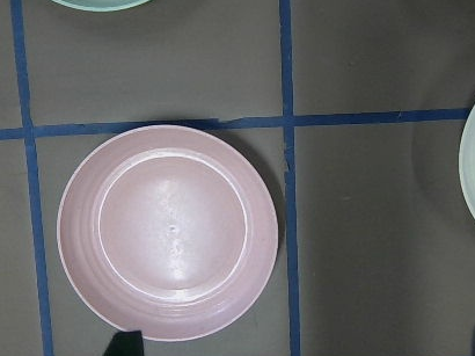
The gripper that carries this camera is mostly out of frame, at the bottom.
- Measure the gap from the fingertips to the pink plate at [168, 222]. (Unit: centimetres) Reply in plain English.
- Straight-line range from the fingertips to the pink plate at [168, 222]: 36.4 cm.
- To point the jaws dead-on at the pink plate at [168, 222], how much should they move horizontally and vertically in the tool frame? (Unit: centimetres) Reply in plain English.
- To center the pink plate at [168, 222] on the tool axis, the gripper moves 10.2 cm left and 5.0 cm down.
